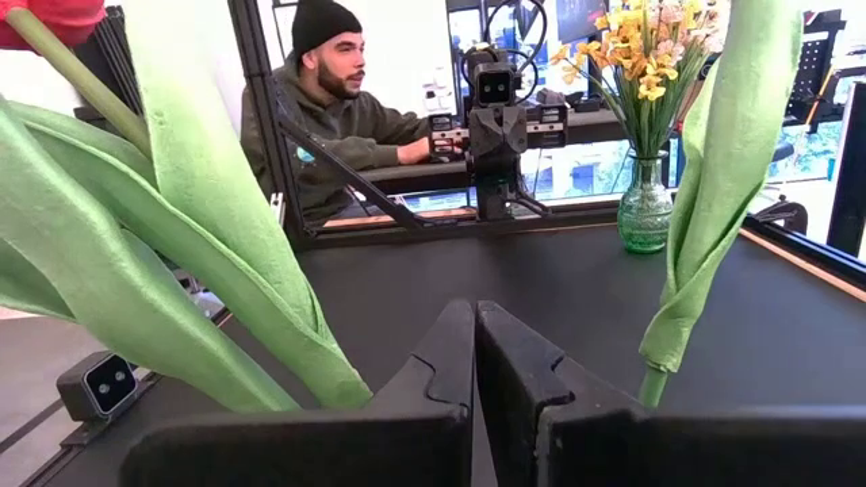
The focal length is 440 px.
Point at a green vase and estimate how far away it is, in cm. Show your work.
Position in the image: (644, 204)
Edges: (639, 251), (652, 158)
Size in pixels = √((652 - 639)² + (251 - 158)²) = 94 px
True size ≈ 12.9 cm
Distance from the camera = focal length · true size / size in pixels = 440 · 12.9 / 94 = 60.4 cm
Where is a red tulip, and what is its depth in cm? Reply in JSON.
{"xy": [68, 20], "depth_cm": 9.5}
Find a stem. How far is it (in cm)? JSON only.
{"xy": [29, 26], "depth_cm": 8.4}
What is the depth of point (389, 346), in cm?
45.4
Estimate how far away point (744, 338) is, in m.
0.399
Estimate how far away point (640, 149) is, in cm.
59.7
